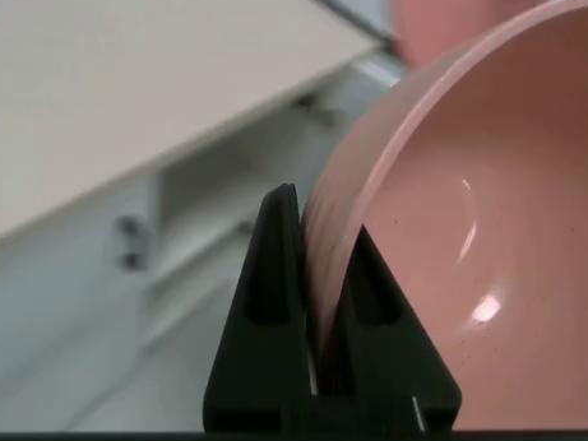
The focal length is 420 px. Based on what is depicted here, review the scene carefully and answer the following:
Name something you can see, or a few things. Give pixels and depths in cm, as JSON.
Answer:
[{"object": "bowl", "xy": [509, 221], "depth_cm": 16.7}]

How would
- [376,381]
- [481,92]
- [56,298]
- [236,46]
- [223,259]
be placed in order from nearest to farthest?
[376,381] → [481,92] → [56,298] → [236,46] → [223,259]

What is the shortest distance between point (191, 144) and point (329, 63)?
294 mm

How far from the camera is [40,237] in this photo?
0.33m

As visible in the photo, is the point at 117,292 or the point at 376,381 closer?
the point at 376,381

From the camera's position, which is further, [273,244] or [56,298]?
[56,298]

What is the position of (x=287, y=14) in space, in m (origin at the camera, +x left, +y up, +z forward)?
(0.013, 0.343, 0.694)

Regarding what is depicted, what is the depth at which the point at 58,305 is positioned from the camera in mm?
455

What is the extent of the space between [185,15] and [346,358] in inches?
25.13

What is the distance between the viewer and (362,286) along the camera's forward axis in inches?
3.43

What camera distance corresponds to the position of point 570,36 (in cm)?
11.4

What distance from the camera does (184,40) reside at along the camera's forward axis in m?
0.56

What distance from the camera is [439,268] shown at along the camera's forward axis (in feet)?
0.55

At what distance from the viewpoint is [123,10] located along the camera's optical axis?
0.57 metres

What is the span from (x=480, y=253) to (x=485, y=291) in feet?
0.05

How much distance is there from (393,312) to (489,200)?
4.14 inches

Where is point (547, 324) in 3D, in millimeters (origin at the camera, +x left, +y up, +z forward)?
(-98, -40, 164)

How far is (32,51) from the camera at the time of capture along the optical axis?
460mm
